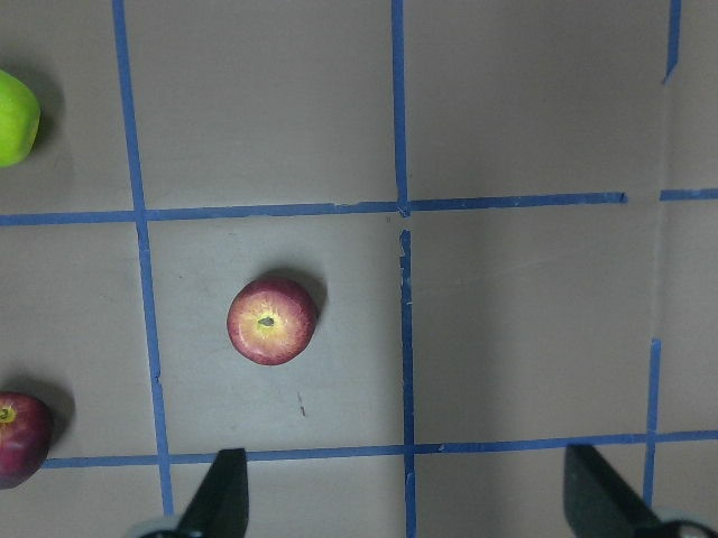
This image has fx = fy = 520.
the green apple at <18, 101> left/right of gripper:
left
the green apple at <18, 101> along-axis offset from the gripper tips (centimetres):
26.5
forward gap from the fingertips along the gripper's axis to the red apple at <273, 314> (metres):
0.266
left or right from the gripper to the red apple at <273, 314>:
left
